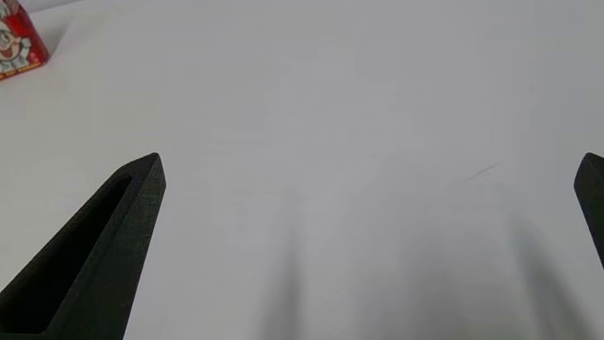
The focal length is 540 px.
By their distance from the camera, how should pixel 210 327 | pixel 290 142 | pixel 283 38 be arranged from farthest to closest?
pixel 283 38 → pixel 290 142 → pixel 210 327

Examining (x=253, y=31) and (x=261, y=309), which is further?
(x=253, y=31)

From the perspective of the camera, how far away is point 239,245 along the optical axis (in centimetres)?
27.6

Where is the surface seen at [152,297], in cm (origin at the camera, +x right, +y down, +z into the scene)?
(-7.5, 6.3, 25.9)

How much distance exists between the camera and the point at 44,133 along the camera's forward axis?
398 mm

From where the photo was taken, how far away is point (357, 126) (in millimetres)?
333

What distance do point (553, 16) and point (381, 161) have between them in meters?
0.187

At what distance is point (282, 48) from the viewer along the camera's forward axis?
419 mm

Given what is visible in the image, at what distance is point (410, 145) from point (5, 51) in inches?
14.80

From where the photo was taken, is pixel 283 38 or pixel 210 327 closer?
pixel 210 327

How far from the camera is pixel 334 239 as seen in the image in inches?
10.63

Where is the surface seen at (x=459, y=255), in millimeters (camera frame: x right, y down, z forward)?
(73, 40, 250)

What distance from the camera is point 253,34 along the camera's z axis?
44.7 cm

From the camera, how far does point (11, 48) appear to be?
46.5cm

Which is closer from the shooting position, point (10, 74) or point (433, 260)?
point (433, 260)

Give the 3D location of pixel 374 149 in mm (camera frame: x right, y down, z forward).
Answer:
(42, -11, 315)

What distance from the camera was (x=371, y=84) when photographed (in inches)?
14.34

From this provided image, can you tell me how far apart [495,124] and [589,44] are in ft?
0.340

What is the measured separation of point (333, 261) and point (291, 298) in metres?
0.028

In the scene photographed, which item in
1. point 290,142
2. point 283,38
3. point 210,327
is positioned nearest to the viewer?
point 210,327

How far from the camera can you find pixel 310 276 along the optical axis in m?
0.255

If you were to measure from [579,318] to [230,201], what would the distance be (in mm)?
182

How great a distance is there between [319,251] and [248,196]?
6.0 cm
